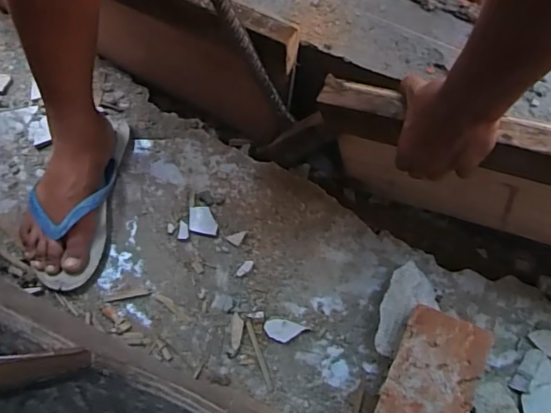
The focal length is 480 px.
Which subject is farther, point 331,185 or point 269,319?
point 331,185

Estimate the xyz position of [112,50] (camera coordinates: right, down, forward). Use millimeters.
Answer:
(-263, -252, 779)

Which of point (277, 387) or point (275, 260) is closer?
point (277, 387)

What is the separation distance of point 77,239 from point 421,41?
50.2 cm

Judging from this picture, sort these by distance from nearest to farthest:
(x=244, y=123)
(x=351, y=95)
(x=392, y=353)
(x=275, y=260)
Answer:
(x=351, y=95) → (x=392, y=353) → (x=275, y=260) → (x=244, y=123)

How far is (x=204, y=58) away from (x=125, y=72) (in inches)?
7.18

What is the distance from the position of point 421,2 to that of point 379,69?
0.12 meters

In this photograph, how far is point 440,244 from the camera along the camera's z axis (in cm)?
72.5

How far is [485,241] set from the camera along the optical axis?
73.4 cm

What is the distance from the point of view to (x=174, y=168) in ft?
2.35

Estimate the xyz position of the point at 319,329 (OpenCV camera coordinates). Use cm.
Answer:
(5.7, 15.9, 62.8)

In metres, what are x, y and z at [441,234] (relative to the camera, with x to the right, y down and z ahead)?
(0.252, 0.043, 0.733)

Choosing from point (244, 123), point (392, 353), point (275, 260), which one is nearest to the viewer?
point (392, 353)

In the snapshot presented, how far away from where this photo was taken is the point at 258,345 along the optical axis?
61.3 cm

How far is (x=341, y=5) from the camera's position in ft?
1.98

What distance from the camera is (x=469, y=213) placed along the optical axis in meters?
0.66

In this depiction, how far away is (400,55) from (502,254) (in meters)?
0.35

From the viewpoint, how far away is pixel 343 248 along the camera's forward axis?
2.216 feet

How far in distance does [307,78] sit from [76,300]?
1.335 ft

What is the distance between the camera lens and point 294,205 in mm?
699

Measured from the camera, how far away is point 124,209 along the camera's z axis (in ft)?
2.26

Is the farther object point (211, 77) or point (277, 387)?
point (211, 77)
